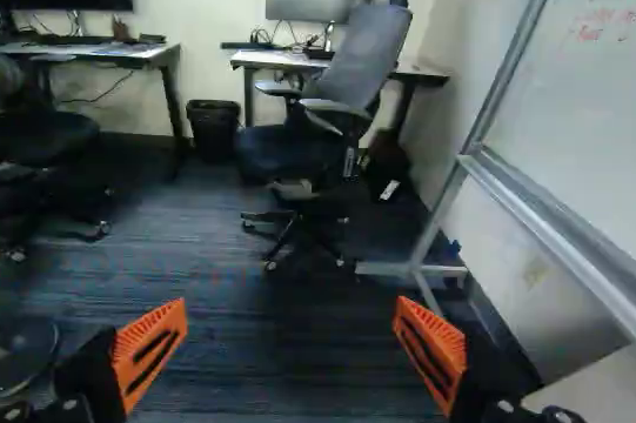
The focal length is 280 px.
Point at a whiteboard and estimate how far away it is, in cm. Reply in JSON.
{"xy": [570, 125], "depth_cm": 62.3}
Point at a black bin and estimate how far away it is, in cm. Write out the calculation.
Position in the image: (212, 119)
Edges: (213, 100), (213, 162)
Span in pixels = 162 - 100 = 62 px
True span ~ 44.6 cm
Depth = focal length * true span / span in pixels = 280 * 44.6 / 62 = 201.4 cm
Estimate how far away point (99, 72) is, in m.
2.011
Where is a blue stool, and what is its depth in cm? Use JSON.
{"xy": [8, 371], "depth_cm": 88.3}
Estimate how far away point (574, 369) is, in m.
0.853
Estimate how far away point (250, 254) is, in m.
1.468
